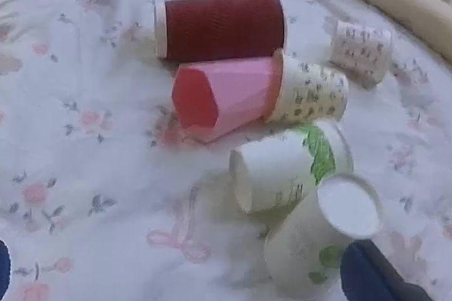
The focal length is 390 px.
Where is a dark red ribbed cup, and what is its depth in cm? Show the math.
Position in the image: (226, 25)
Edges: (156, 32), (285, 22)
Size in the image = √((285 − 156)² + (32 − 22)²) = 129 px
Actual size ≈ 12.8 cm
Depth = focal length × actual size ÷ size in the image = 390 × 12.8 ÷ 129 = 38.7 cm
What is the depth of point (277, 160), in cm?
27.7
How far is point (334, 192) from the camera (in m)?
0.238
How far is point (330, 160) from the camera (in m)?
0.275
